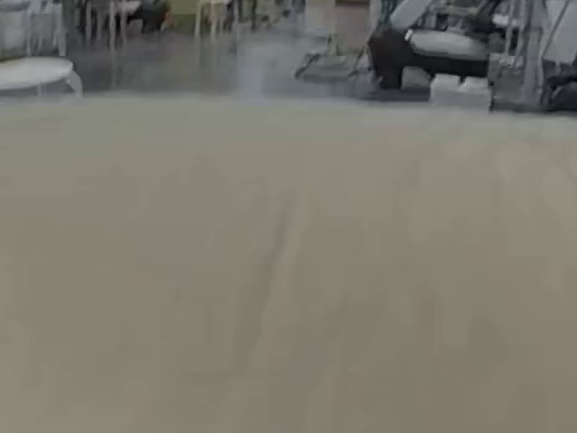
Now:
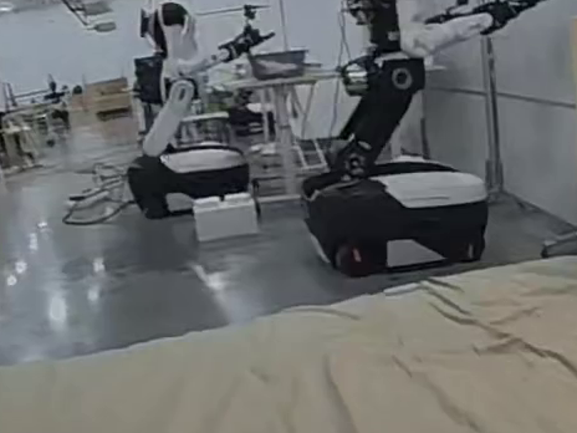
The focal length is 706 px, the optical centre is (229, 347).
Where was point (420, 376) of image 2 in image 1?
out of view
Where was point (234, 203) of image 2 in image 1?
[472, 88]
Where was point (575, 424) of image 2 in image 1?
out of view
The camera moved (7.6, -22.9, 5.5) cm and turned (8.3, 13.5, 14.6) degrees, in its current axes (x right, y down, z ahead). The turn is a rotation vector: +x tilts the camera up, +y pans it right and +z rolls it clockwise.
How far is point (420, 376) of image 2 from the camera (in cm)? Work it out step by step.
In image 1: out of view, so can't triangulate
Depth ~ 77.5 cm
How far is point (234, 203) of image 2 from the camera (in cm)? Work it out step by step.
In image 1: (472, 88)
Lens distortion: too large to triangulate
Depth ~ 347.7 cm
